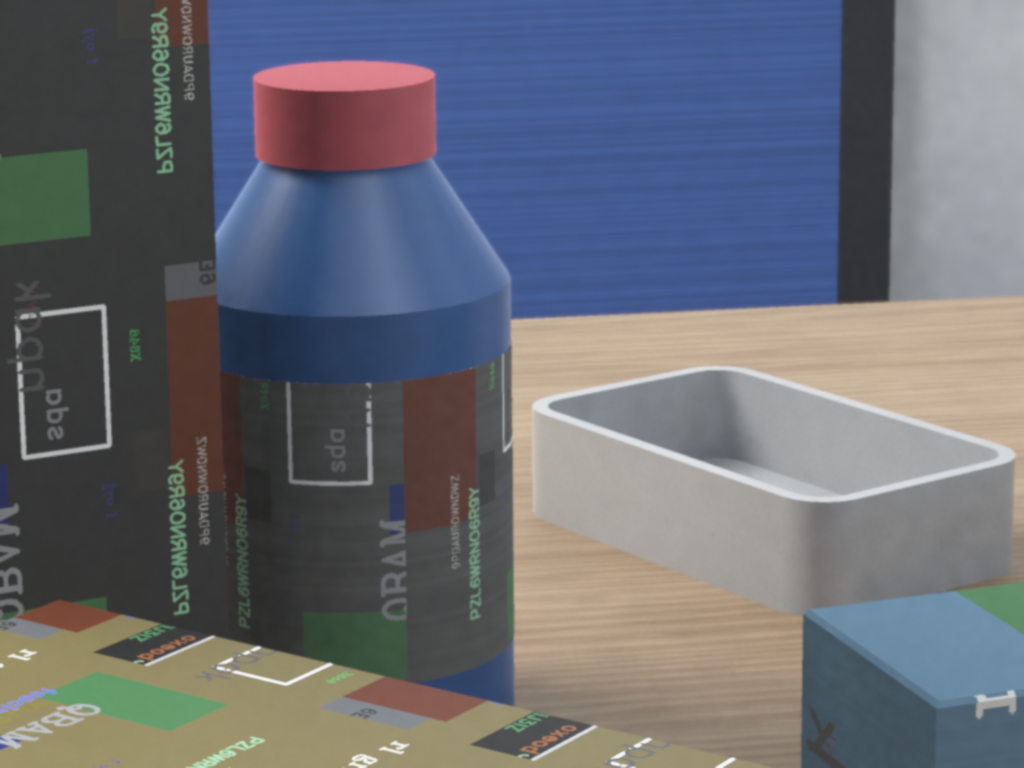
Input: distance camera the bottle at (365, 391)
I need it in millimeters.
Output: About 529 millimetres
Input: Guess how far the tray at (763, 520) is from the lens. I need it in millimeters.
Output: About 624 millimetres
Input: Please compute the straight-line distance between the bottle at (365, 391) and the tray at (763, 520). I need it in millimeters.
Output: About 121 millimetres
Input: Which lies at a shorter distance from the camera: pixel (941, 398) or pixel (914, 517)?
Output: Pixel (914, 517)
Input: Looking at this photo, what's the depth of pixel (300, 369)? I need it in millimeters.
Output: About 528 millimetres
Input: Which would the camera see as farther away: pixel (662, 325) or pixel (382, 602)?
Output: Pixel (662, 325)
